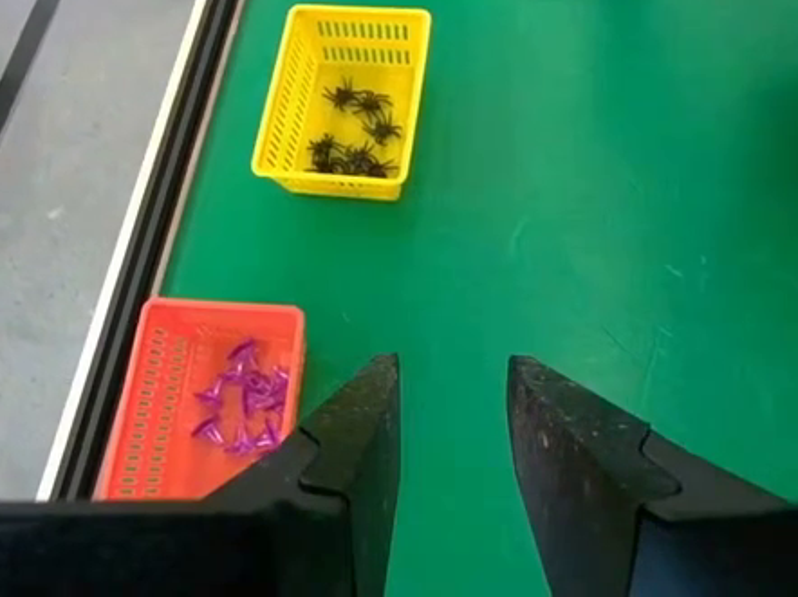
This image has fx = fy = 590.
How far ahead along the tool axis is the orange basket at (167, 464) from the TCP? Approximately 0.242 meters
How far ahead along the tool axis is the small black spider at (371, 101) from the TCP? Approximately 0.414 meters
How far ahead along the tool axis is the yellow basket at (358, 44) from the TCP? Approximately 0.423 meters
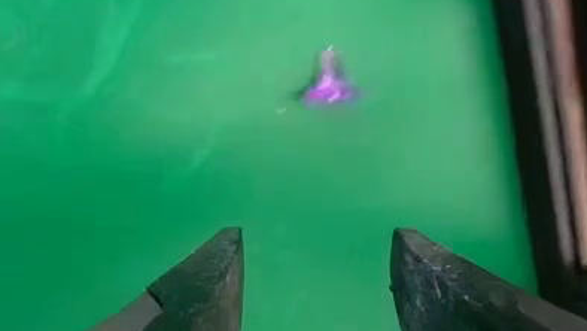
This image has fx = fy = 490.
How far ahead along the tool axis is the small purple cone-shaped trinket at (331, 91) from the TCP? Approximately 0.097 meters
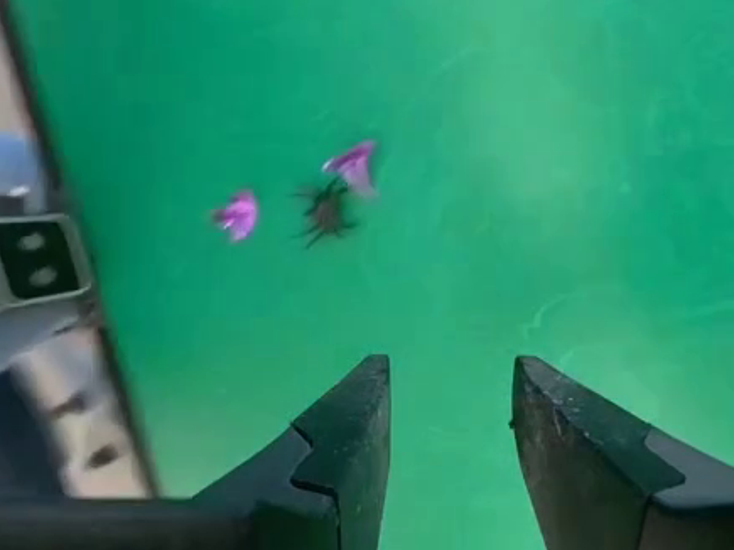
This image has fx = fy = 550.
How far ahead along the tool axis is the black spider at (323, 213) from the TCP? Approximately 0.142 meters
